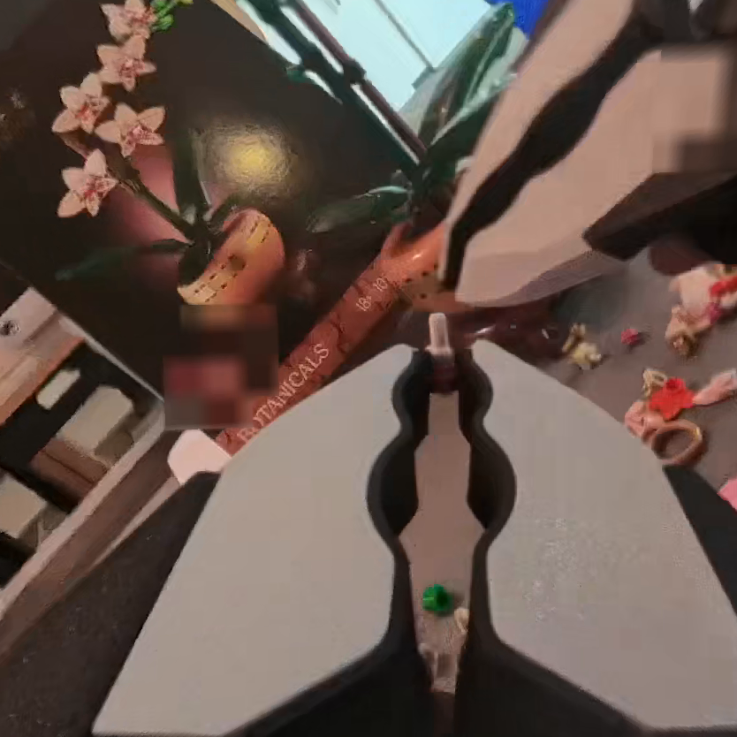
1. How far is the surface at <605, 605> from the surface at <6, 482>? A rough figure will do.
4625 mm.
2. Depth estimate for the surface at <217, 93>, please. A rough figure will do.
416 mm.
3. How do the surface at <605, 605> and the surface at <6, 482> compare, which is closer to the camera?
The surface at <605, 605>.
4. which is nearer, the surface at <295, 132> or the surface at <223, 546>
The surface at <223, 546>.
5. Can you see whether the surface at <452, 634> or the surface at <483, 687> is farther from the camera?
The surface at <452, 634>.
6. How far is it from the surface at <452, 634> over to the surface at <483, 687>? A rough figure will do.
173 mm.
